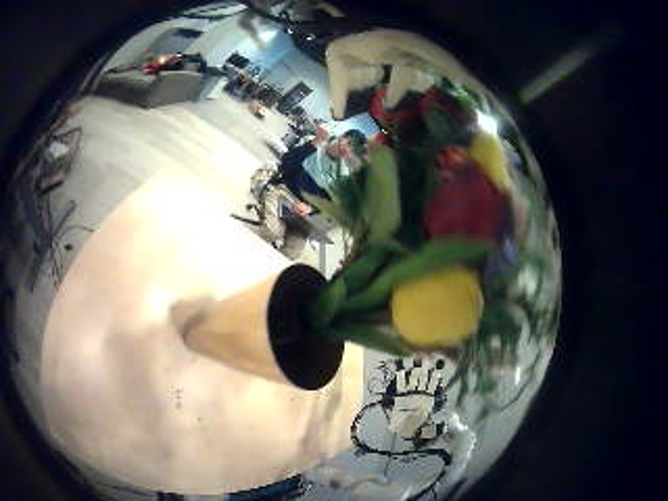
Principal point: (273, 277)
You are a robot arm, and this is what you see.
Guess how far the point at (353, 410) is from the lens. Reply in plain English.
The camera is separated from the point at (353, 410) by 593mm.

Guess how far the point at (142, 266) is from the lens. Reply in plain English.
The camera is separated from the point at (142, 266) by 248mm.

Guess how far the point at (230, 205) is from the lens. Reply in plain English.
The camera is separated from the point at (230, 205) by 1426mm.

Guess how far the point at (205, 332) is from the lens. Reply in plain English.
The camera is separated from the point at (205, 332) by 168mm.

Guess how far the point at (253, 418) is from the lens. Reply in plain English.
The camera is separated from the point at (253, 418) by 295mm.

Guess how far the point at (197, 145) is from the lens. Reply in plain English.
The camera is separated from the point at (197, 145) by 1287mm.

